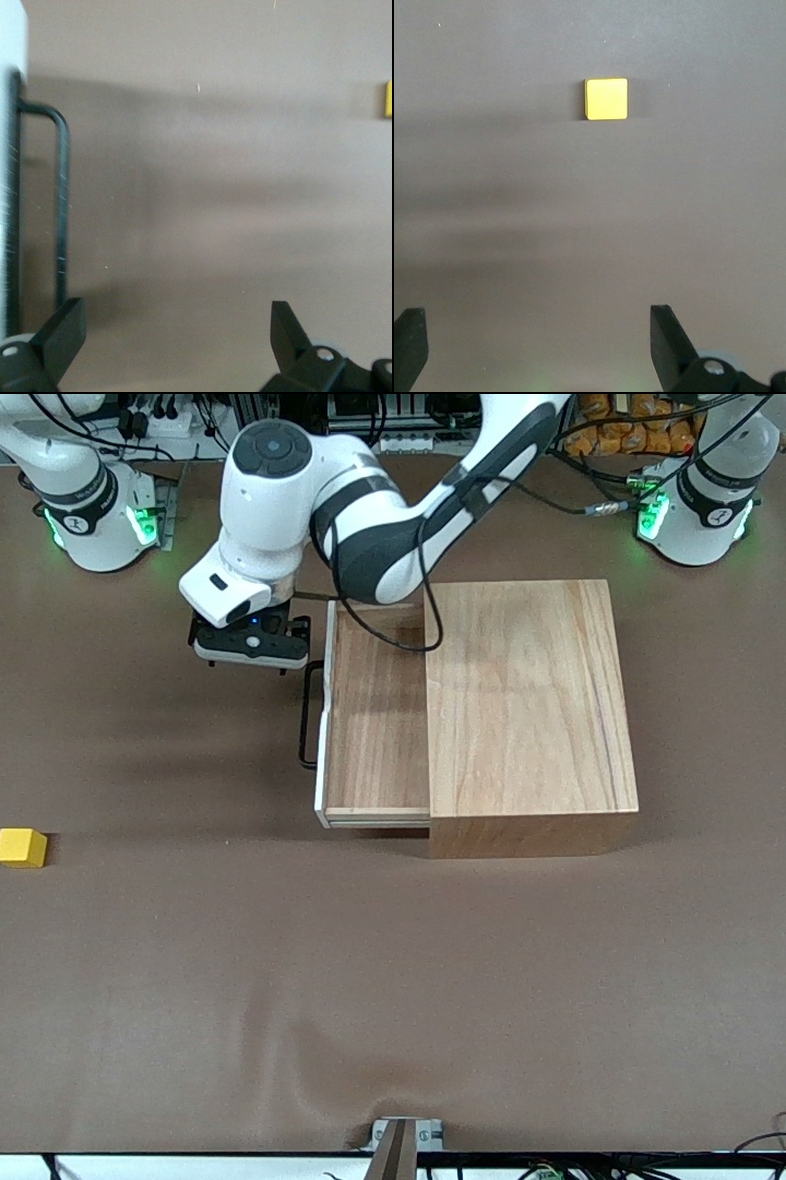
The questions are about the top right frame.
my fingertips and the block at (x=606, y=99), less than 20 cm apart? No.
